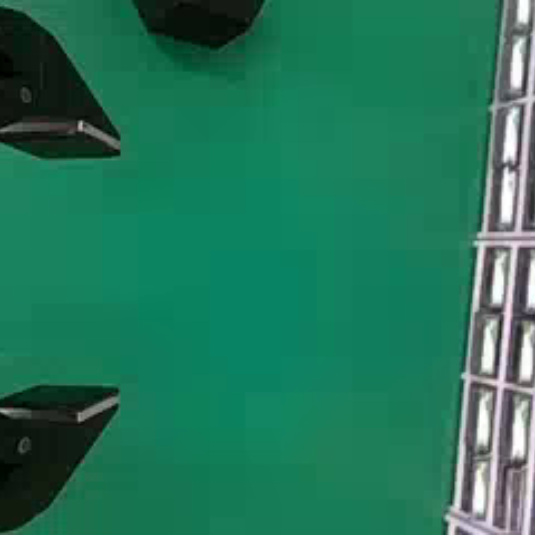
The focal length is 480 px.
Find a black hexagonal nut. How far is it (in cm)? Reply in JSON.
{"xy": [206, 23], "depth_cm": 30.9}
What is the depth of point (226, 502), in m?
0.374
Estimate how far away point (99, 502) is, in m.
0.311
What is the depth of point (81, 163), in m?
0.295
